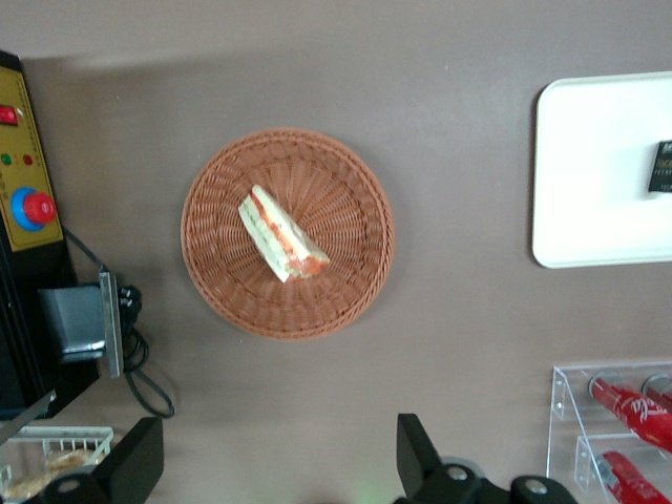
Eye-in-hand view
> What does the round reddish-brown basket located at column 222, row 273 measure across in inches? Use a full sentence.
The breadth of the round reddish-brown basket located at column 222, row 273 is about 11.5 inches.
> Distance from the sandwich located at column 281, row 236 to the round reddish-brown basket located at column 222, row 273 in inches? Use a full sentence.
The actual distance between the round reddish-brown basket located at column 222, row 273 and the sandwich located at column 281, row 236 is close to 5.6 inches.
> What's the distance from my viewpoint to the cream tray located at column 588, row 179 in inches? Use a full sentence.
By my estimate, the cream tray located at column 588, row 179 is 23.1 inches from the camera.
